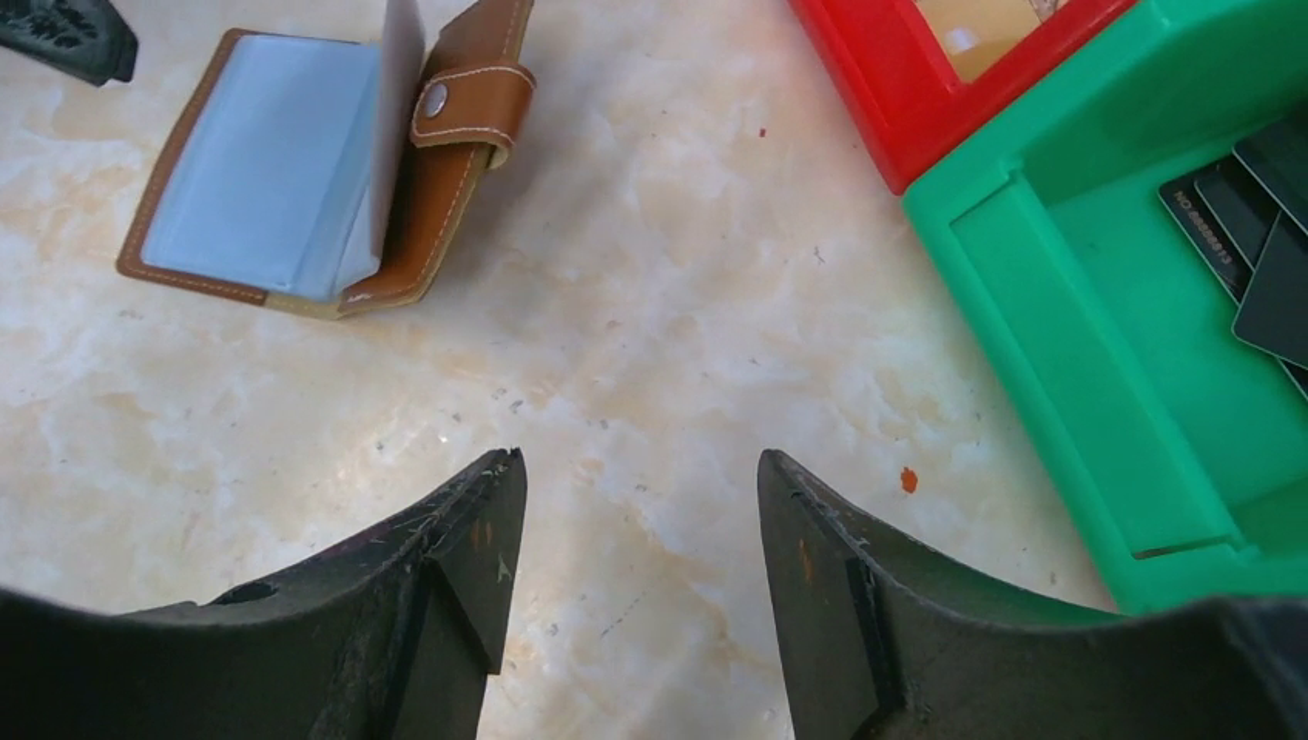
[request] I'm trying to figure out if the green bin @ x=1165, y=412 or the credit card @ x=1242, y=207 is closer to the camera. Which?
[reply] green bin
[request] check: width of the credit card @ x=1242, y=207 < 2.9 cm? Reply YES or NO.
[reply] YES.
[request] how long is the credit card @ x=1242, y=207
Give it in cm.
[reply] 2.4
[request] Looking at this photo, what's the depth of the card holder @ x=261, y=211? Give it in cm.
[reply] 22.5
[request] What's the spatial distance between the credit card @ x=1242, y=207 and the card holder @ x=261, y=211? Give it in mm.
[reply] 306
